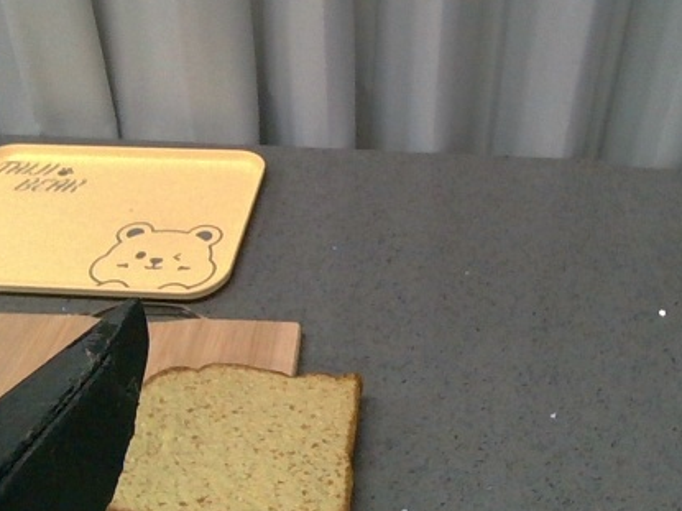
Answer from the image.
[INFO] the slice near 240,449 lateral displacement: Left by 0.070 m.
